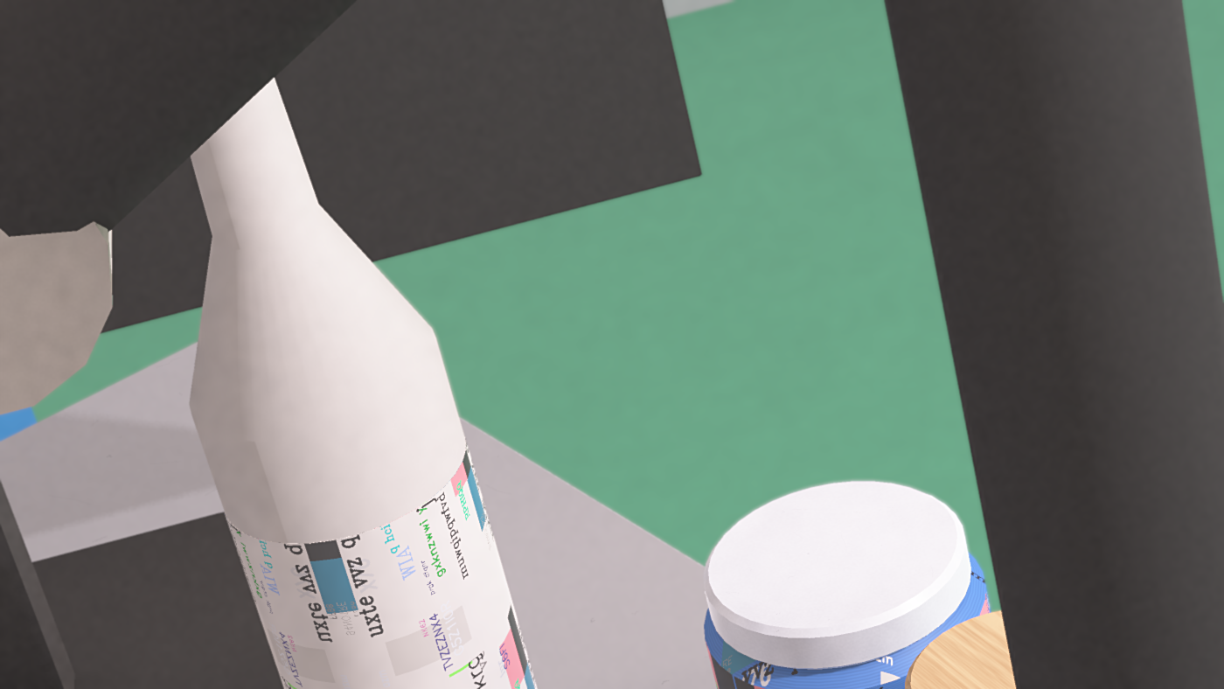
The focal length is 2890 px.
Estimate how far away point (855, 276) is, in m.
2.812
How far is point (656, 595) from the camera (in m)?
1.054
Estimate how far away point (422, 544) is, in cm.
85.6
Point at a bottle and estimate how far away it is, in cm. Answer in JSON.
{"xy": [337, 441], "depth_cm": 83.1}
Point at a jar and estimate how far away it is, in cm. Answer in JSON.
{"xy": [837, 588], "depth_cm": 85.4}
